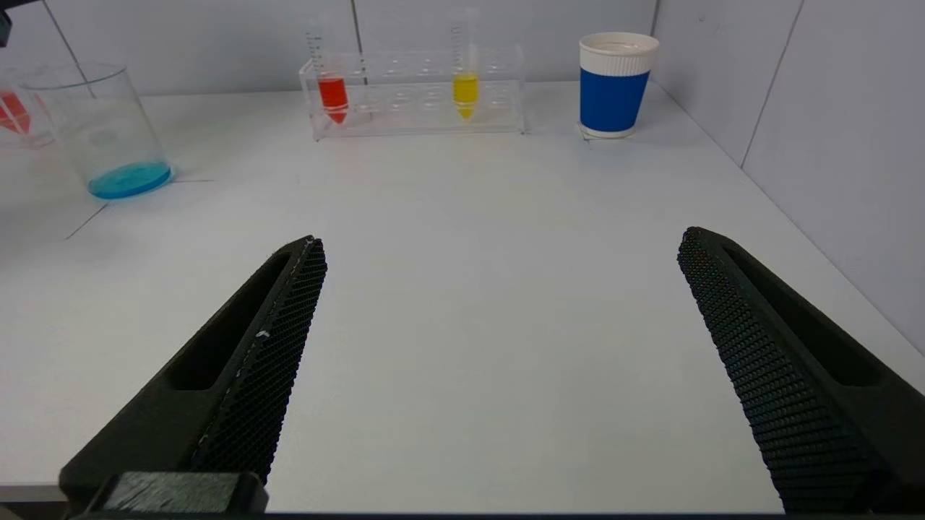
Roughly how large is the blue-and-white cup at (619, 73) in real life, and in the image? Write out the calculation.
True span ≈ 10.8 cm
Edges: (619, 32), (619, 137)
Span in pixels = 137 - 32 = 105 px
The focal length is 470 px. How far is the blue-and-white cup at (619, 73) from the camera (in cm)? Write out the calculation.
Depth = focal length × true span / span in pixels = 470 × 10.8 / 105 = 48.3 cm
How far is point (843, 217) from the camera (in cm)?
32.1
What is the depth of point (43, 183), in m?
0.473
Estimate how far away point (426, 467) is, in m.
0.225
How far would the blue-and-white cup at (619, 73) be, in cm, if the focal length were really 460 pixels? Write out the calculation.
Depth = focal length × true span / span in pixels = 460 × 10.8 / 105 = 47.3 cm
